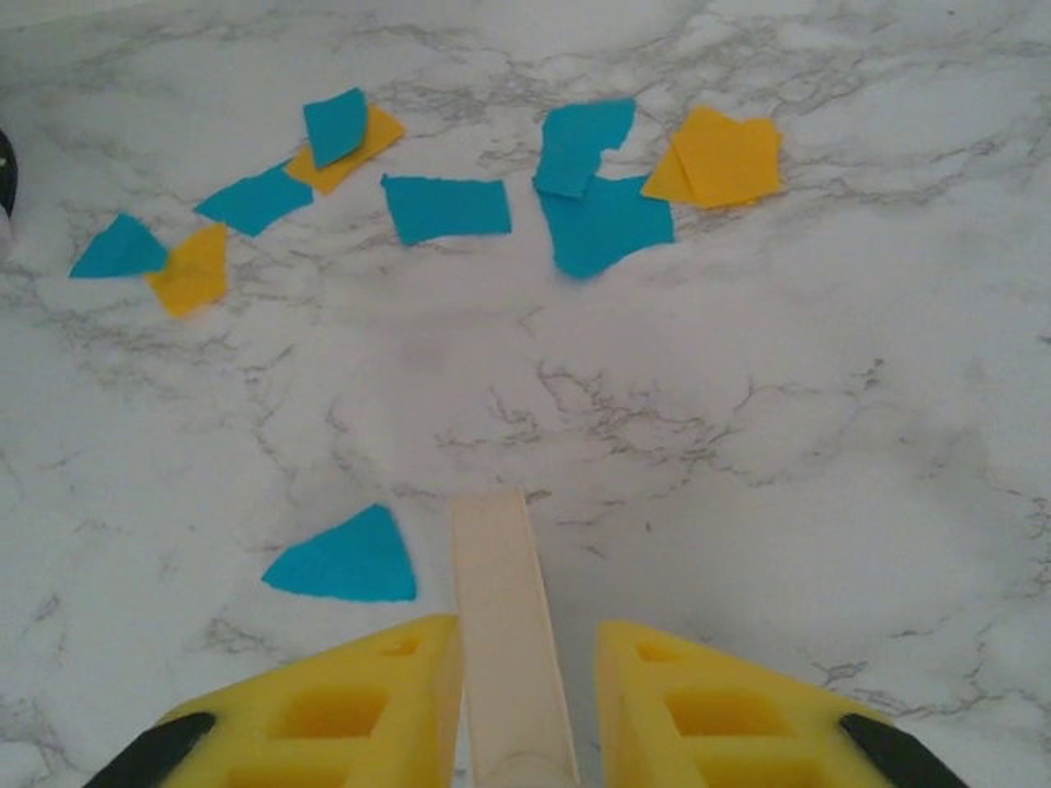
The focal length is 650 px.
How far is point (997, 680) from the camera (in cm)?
22.1
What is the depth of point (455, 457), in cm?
28.7
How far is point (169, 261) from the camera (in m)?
0.362
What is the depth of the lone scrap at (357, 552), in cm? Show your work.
Actual size ≈ 5.6 cm
Edge pixels: (284, 552), (408, 552)
Apparent size = 408 - 284 = 124 px
Distance = focal length × actual size / apparent size = 650 × 5.6 / 124 = 29.4 cm
